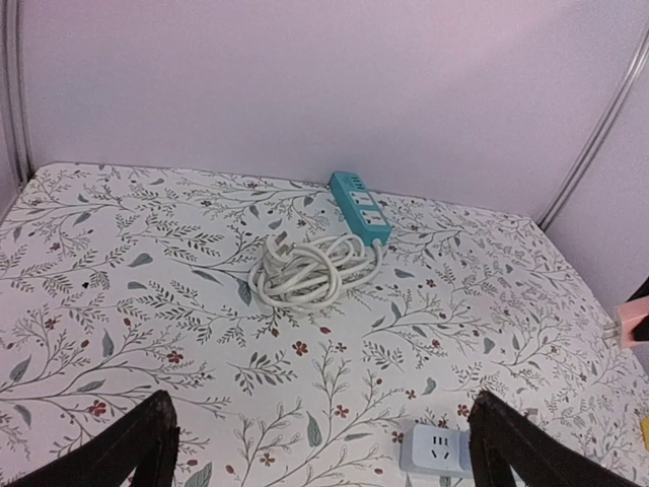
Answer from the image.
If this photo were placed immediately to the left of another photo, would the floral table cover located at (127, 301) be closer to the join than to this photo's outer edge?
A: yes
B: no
B
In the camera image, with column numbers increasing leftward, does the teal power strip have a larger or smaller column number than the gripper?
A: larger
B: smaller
B
